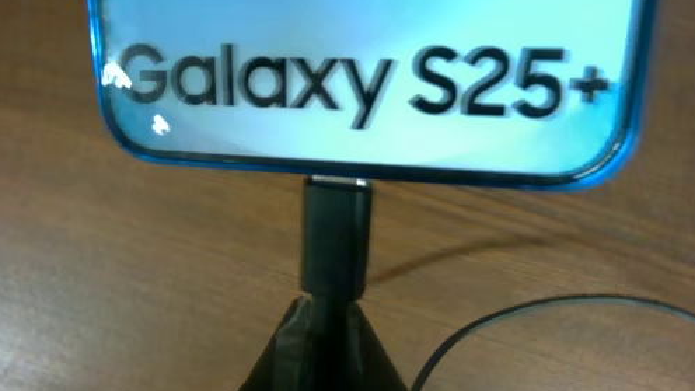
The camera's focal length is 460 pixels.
**Question:** Checking alignment with the phone at [405, 42]: does the arm go left or right? Answer in a sentence.
**Answer:** In the photo, the phone at [405, 42] is found to the right of the gripper.

**Question:** Camera-to-phone at [405, 42] range? Answer in a sentence.
**Answer:** Seen from the camera, the phone at [405, 42] lies at a depth of 6.0 cm.

